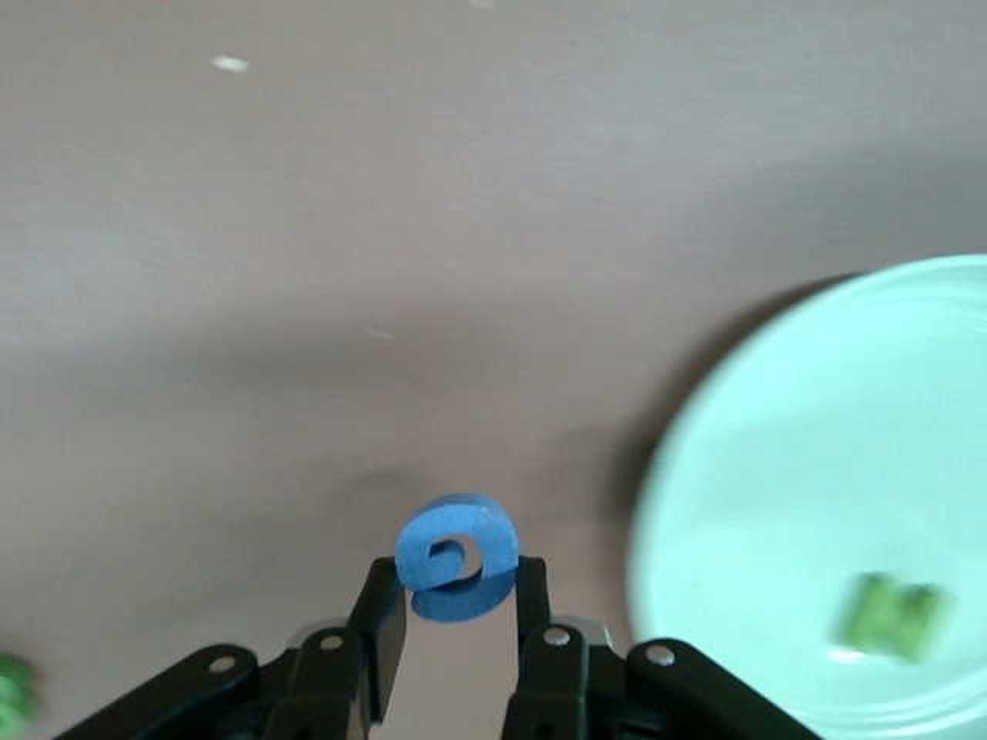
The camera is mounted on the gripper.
<question>How far are the blue letter at [454, 555] and the green plate at [771, 509] from each other? In cm, please.</question>
<answer>Around 13.0 centimetres.</answer>
<question>How wide is the blue letter at [454, 555] where the fingers would close on it? In cm, please.</question>
<answer>My estimate is 3.1 centimetres.</answer>
<question>Which is nearer to us in this shot, the green plate at [771, 509] or the blue letter at [454, 555]?</question>
<answer>The blue letter sits closer.</answer>
